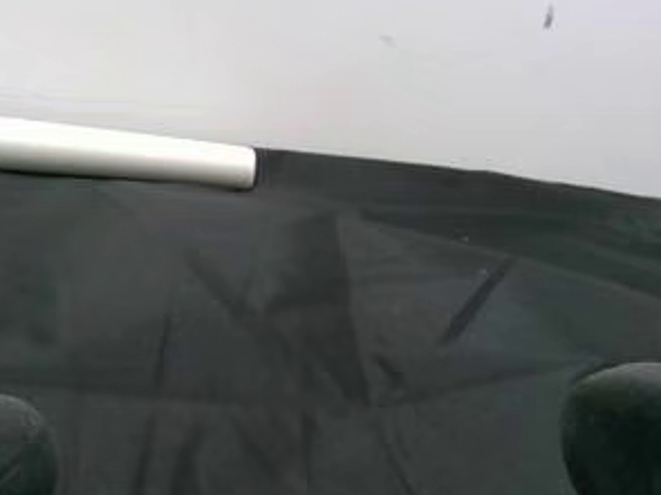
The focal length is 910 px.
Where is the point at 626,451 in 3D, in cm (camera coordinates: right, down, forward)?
(2.9, 2.1, 9.3)

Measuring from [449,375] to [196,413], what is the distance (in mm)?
99

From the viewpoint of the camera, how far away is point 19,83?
0.597 meters

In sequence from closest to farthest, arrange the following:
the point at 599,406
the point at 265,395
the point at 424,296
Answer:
the point at 599,406 < the point at 265,395 < the point at 424,296

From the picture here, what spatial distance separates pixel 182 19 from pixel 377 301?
0.931ft

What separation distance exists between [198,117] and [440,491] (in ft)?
1.336

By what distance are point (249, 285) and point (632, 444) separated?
0.320m

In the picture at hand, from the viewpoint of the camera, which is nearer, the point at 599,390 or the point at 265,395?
the point at 599,390

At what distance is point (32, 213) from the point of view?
1.554 ft

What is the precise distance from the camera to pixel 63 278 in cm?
39.1

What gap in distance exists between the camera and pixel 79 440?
263mm

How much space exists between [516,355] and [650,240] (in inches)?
8.85

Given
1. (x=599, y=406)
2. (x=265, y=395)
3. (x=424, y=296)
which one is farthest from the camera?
(x=424, y=296)

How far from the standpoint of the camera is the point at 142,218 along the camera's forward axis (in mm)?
483

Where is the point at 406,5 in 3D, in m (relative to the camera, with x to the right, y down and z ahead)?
(0.047, -0.155, 0.606)

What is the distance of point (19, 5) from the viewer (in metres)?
0.583

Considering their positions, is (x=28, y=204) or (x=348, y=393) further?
(x=28, y=204)

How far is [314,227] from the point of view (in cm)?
49.4

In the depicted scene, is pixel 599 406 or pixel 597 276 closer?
pixel 599 406

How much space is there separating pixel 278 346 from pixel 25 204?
0.695 ft

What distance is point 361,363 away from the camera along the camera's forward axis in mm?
337

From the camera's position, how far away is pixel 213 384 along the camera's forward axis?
0.310 m

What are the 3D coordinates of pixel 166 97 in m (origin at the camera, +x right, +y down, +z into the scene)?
(-0.111, -0.100, 0.609)
